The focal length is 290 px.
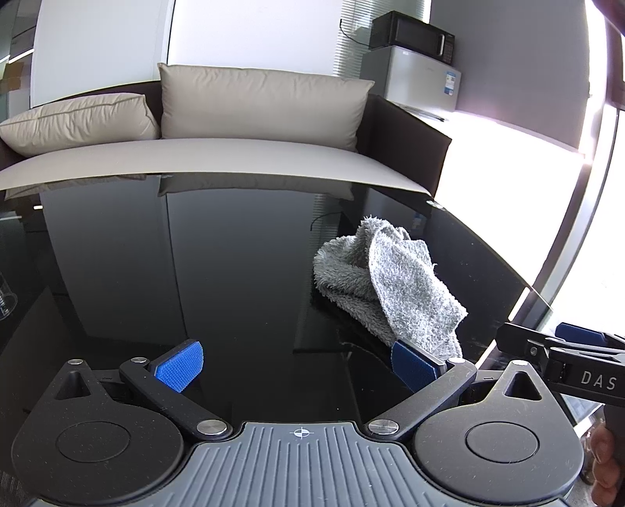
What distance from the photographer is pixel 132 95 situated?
0.904 metres

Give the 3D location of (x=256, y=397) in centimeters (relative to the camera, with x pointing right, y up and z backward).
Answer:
(-2.8, -7.9, -17.3)

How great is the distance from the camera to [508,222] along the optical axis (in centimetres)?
114.7

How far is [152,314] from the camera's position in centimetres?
22.3

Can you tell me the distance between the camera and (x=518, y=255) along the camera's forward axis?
1.086m

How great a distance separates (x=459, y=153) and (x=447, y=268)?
4.951ft

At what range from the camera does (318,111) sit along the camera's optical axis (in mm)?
1152

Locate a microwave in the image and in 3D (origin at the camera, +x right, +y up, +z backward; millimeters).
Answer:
(411,33), at (648, 1397, -1175)

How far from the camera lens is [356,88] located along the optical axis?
113.9 centimetres

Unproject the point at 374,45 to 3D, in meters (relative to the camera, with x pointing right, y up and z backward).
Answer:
(0.465, 1.439, -1.390)

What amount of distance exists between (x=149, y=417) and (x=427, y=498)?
64 mm

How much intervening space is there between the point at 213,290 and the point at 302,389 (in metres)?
0.126

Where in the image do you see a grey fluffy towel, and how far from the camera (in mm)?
(390, 284), 228 mm

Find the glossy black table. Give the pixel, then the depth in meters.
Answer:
(219, 273), 0.281 meters

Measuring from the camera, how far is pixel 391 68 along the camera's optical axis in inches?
47.63

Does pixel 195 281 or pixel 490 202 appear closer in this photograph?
pixel 195 281

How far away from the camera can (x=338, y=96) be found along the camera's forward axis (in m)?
1.134

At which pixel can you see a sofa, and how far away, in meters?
(234, 155), 0.848 meters

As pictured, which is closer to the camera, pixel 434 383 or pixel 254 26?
pixel 434 383

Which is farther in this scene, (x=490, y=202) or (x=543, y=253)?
(x=490, y=202)

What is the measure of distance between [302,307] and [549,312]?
1.144 ft
